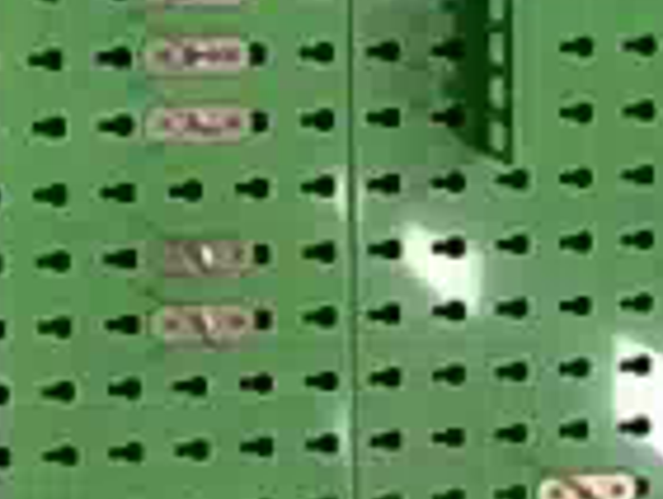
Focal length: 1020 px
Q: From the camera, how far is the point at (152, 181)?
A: Roughly 747 mm from the viewpoint.
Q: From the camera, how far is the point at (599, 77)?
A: Roughly 796 mm from the viewpoint.
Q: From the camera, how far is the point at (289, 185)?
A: Roughly 766 mm from the viewpoint.
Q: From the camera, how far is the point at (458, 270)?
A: Roughly 804 mm from the viewpoint.
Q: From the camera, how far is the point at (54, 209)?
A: Roughly 736 mm from the viewpoint.
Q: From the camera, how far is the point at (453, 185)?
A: Roughly 803 mm from the viewpoint.
